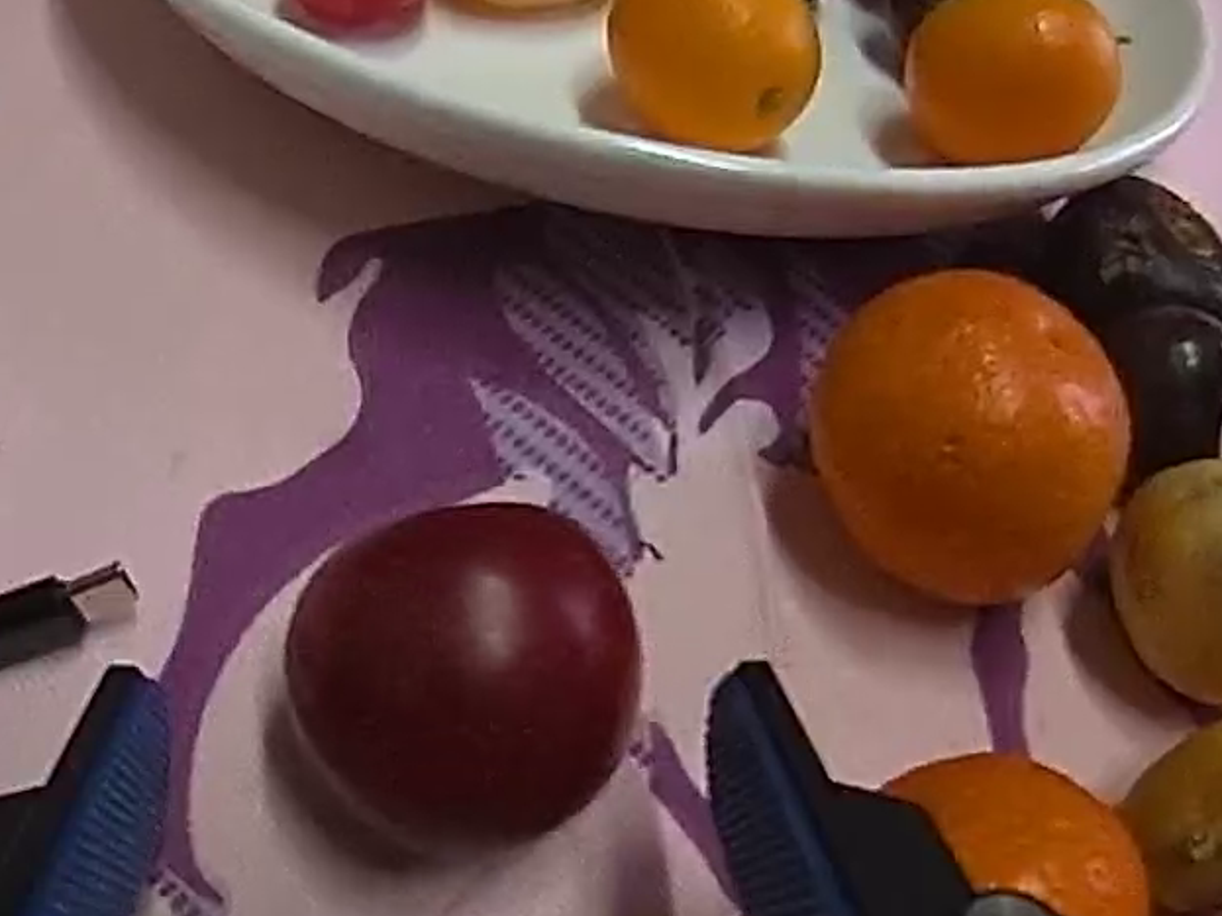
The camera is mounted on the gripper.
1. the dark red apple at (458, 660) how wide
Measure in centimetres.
approximately 3.6 centimetres
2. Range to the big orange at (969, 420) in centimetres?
approximately 14.1 centimetres
